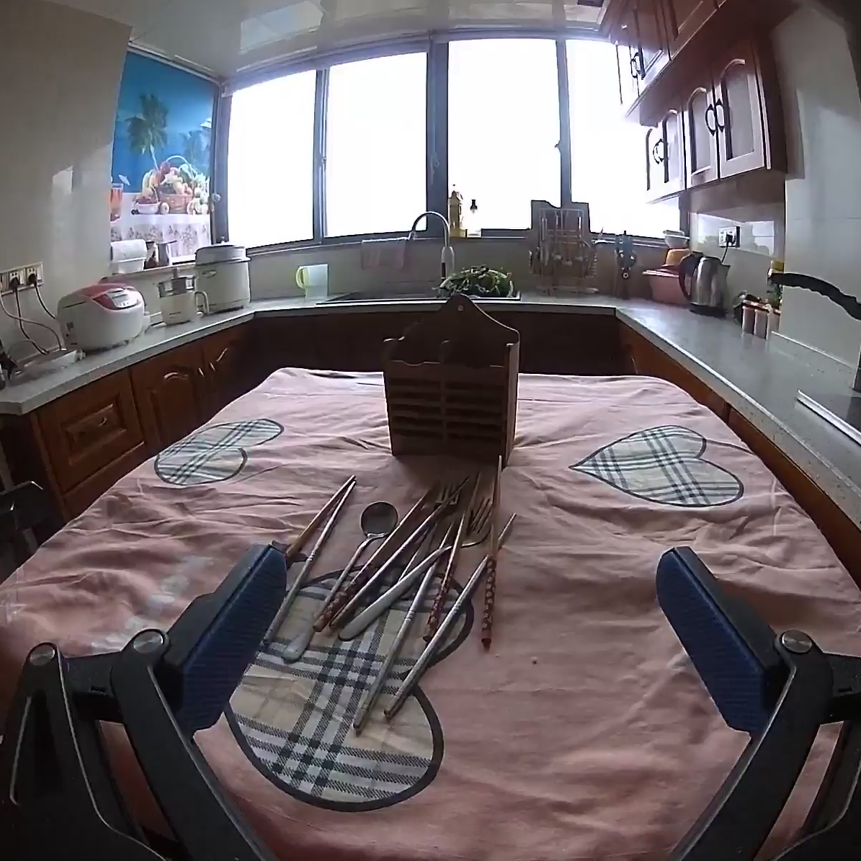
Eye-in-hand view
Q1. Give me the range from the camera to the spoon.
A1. 39.2 centimeters

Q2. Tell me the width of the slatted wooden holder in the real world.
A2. 15.2 centimeters

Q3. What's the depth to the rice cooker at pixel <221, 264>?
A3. 161.3 centimeters

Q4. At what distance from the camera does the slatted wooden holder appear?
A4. 47.3 centimeters

